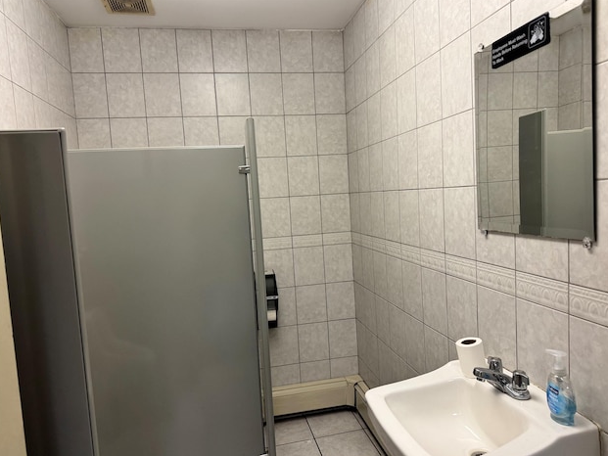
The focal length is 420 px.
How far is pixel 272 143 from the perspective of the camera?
110 inches

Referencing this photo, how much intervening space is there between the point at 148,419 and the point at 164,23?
220 cm

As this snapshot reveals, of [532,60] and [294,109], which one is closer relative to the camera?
[532,60]

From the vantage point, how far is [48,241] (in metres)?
1.05

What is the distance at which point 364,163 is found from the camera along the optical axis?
256 centimetres

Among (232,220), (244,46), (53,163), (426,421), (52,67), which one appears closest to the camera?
(53,163)

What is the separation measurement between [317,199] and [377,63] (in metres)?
0.97

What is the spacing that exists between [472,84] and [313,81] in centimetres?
152

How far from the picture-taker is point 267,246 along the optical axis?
284 centimetres

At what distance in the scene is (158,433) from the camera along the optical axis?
1.82 metres

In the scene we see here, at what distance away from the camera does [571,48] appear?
3.46 ft

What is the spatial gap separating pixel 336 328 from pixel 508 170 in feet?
6.31

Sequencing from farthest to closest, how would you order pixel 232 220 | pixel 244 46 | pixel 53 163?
pixel 244 46 → pixel 232 220 → pixel 53 163

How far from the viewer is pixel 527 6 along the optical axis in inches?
46.7

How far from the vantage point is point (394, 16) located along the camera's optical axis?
2.02m

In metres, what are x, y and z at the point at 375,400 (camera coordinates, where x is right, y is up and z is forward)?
(0.23, -0.55, 1.34)

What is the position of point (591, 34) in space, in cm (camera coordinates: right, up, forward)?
(69, 46, 100)

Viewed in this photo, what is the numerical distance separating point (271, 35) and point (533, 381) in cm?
244

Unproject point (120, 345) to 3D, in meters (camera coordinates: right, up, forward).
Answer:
(-0.78, -0.50, 1.79)

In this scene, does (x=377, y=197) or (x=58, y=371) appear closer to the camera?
(x=58, y=371)

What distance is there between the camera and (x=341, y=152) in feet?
9.50

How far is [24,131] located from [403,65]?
1.57 meters

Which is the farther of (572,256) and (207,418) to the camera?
(207,418)
